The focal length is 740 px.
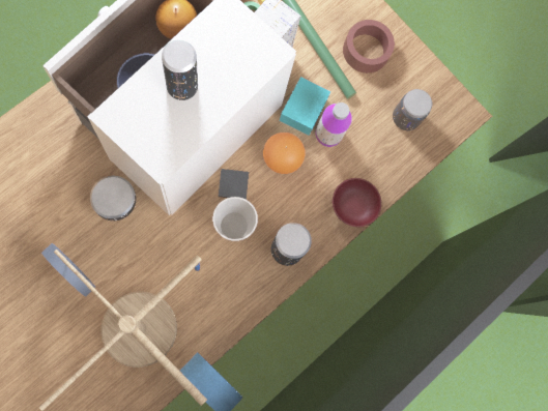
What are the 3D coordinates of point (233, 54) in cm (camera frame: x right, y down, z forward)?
(-6.9, -26.0, 125.8)

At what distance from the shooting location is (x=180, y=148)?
1217 millimetres

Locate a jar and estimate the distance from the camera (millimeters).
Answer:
(412,110), 1450 millimeters

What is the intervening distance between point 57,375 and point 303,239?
522mm

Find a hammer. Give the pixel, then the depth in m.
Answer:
(309, 29), 1.542 m

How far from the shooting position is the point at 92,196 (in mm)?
1424

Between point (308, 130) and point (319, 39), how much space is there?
0.20 metres

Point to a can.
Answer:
(290, 244)

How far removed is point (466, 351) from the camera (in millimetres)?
2287

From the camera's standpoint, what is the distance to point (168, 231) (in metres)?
1.46

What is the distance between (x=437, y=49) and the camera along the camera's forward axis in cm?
248.5

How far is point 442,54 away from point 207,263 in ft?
4.59

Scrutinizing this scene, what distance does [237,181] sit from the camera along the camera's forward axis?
1.48 meters

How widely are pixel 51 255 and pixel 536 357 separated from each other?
1624 mm

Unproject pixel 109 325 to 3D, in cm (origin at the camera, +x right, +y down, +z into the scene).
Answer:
(-30.9, 22.5, 139.9)

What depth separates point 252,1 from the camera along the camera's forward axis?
1.55m

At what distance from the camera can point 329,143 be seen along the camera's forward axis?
149.5 centimetres
